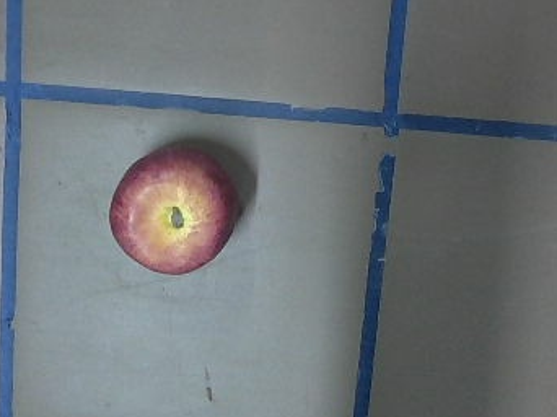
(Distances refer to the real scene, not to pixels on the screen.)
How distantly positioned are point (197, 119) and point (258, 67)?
50mm

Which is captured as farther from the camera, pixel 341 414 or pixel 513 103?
pixel 341 414

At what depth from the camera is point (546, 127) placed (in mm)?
468

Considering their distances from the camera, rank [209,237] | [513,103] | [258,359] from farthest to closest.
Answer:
[258,359] → [513,103] → [209,237]

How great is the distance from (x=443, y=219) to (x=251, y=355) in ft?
0.509

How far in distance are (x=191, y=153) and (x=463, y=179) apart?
172 mm

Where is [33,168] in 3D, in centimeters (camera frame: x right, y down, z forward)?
(-15.8, -2.6, 48.7)

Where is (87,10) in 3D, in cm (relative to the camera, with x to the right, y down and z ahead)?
(-11.8, -12.3, 46.7)

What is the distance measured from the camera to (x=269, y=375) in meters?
0.506

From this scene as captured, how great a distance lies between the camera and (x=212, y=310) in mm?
499

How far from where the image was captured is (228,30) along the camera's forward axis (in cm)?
46.6

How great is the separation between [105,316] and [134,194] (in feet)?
0.385

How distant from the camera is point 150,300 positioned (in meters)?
0.500

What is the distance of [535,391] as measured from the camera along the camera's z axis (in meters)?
0.500

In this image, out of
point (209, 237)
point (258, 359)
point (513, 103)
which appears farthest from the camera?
point (258, 359)

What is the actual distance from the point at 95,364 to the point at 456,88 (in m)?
0.297

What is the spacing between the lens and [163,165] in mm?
425

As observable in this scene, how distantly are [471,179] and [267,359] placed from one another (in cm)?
17.7

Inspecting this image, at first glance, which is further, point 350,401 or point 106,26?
point 350,401

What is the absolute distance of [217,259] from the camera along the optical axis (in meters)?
0.493

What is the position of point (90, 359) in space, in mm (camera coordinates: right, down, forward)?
(-126, 101, 509)

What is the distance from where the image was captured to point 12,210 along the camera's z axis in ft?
1.616

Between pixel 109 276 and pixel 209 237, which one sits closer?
pixel 209 237
